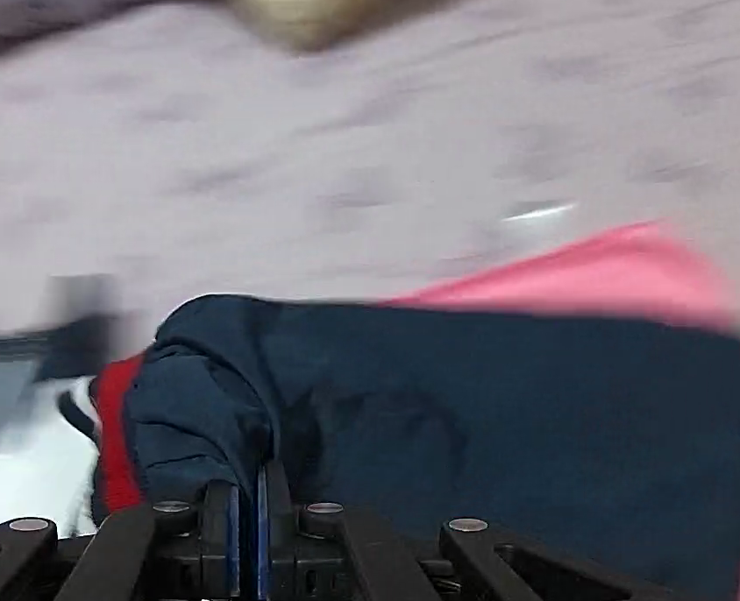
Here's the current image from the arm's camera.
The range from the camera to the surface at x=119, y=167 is 43.2 cm.
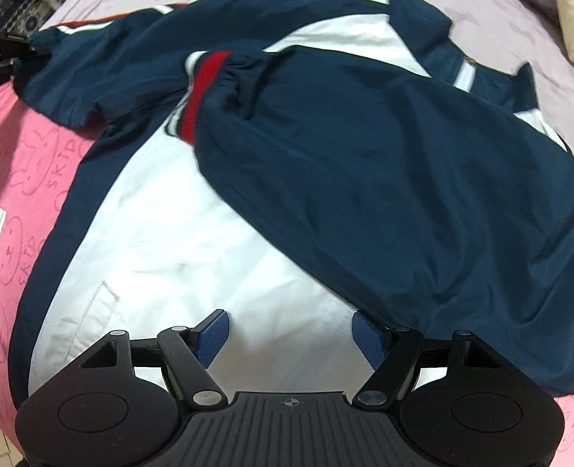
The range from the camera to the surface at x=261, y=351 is 13.7 cm.
